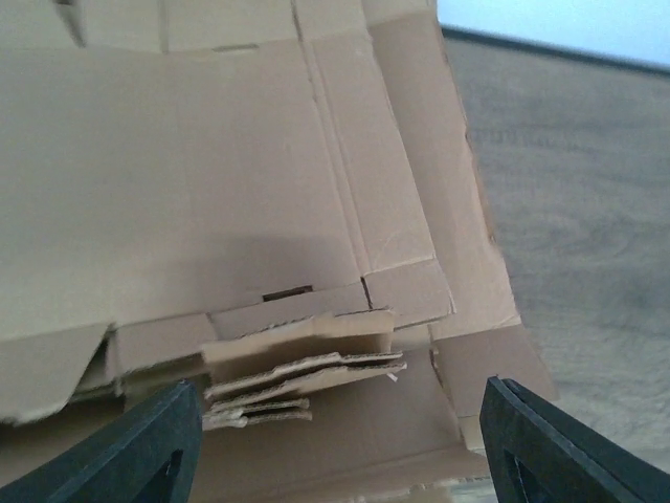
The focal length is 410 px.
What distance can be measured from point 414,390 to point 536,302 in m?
0.129

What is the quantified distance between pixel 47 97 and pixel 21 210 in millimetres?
71

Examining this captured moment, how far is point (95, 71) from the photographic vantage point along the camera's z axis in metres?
0.252

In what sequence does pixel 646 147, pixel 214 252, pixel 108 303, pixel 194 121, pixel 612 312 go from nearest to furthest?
pixel 108 303 → pixel 214 252 → pixel 194 121 → pixel 612 312 → pixel 646 147

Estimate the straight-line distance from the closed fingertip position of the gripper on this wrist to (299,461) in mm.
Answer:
154

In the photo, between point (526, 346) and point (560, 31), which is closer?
point (526, 346)

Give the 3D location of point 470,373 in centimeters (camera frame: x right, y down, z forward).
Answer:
(8.0, 7.2, 24.8)

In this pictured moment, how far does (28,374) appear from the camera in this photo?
18.1cm

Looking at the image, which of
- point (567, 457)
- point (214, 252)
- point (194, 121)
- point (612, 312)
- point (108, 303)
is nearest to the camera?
point (567, 457)

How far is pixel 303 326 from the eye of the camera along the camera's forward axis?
7.91 inches

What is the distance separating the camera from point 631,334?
32.0 cm

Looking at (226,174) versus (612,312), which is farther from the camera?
(612,312)

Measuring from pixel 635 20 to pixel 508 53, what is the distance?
0.443ft

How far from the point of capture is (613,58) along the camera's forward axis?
1.415 ft

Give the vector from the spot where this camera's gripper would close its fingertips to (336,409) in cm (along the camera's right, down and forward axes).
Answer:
(-0.2, 5.5, 14.3)

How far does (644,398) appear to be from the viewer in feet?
1.001

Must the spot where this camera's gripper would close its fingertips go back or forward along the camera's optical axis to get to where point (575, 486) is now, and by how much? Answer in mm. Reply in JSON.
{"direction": "back", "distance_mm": 36}

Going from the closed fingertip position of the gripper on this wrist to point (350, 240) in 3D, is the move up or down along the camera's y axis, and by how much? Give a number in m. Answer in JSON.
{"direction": "up", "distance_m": 0.044}

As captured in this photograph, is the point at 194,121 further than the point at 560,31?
No

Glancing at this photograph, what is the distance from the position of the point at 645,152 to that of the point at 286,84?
34.5cm

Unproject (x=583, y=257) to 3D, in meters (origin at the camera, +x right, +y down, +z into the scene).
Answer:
(0.199, 0.002, 0.332)

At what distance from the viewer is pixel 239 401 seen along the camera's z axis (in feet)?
0.565

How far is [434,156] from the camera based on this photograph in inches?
11.37

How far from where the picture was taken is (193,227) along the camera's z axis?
0.242 meters

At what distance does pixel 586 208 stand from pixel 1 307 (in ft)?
1.354

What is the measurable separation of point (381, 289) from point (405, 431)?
0.270ft

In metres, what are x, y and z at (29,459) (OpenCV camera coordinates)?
(-0.154, 0.101, 0.201)
